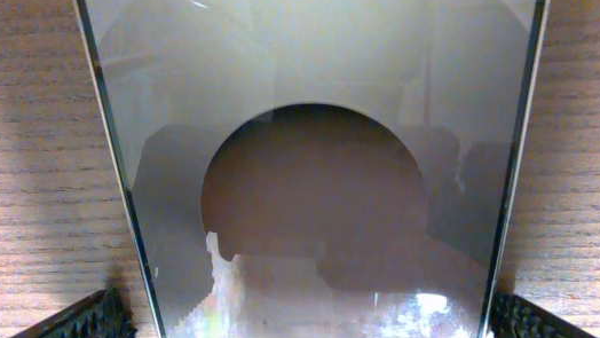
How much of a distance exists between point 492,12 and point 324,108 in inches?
1.39

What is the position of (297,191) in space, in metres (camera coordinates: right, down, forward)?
(0.000, 0.005, 0.080)

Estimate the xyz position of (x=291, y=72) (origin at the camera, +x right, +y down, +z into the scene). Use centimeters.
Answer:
(-0.2, -1.8, 7.2)

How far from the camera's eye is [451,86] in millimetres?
71

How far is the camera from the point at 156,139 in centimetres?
7.9

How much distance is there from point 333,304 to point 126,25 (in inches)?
2.94

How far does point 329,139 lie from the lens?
76mm

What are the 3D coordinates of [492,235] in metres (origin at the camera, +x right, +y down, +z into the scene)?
(0.044, 0.015, 0.082)

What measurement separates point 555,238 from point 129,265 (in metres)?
0.103

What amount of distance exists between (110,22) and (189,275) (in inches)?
2.22

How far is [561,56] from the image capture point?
7.1 cm

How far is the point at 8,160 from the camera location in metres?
0.085

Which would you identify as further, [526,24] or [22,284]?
[22,284]

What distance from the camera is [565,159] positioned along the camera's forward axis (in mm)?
78

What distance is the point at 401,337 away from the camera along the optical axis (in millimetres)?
93

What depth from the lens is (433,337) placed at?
0.303ft

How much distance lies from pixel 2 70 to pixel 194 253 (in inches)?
2.13

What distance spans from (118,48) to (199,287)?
0.182ft

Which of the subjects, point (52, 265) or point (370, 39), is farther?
point (52, 265)

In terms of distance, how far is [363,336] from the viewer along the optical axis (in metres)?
0.093
